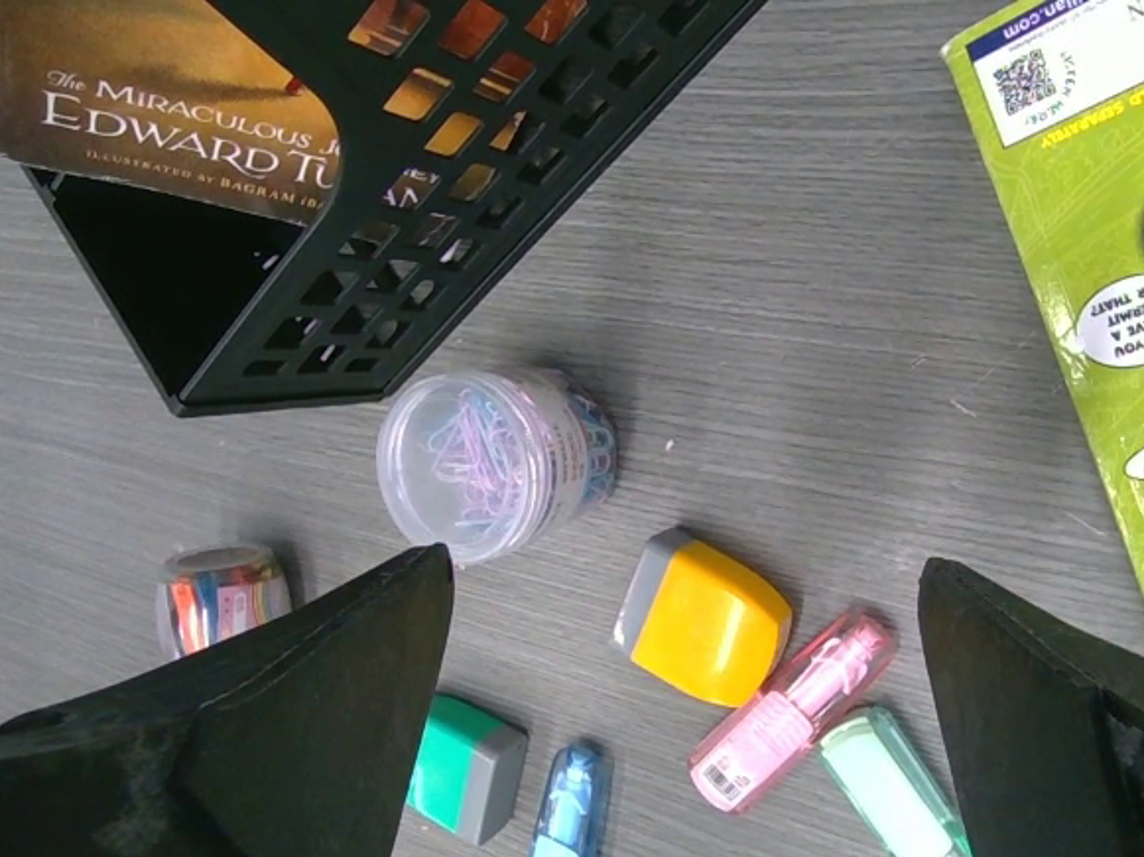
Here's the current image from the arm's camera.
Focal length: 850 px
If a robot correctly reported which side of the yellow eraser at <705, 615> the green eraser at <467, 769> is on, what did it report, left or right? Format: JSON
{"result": "left"}

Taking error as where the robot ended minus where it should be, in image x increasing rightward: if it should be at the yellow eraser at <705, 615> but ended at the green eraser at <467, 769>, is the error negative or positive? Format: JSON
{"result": "negative"}

